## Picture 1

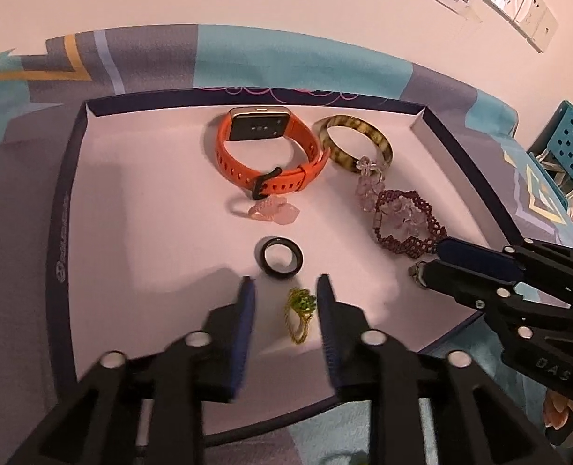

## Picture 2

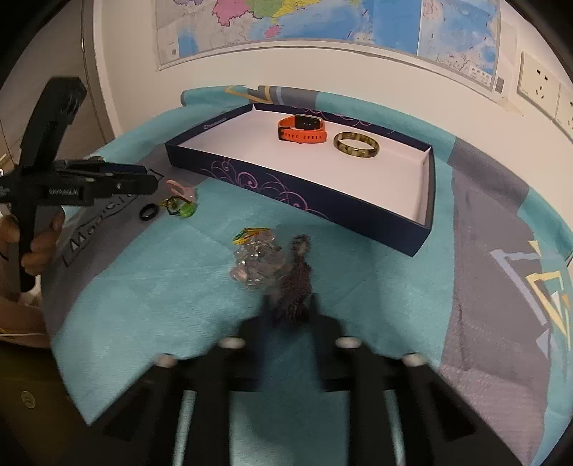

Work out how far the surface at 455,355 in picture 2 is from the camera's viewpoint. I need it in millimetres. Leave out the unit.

99

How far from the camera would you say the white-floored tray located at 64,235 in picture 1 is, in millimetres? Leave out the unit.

100

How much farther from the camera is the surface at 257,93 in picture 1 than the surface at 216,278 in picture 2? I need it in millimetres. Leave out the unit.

40

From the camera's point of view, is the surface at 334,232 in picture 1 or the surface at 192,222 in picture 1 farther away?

surface at 334,232 in picture 1

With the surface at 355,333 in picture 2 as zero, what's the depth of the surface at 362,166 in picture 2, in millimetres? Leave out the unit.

112

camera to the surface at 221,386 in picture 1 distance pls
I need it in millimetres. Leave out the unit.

67

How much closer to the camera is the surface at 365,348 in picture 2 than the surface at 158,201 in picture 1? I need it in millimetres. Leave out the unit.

73

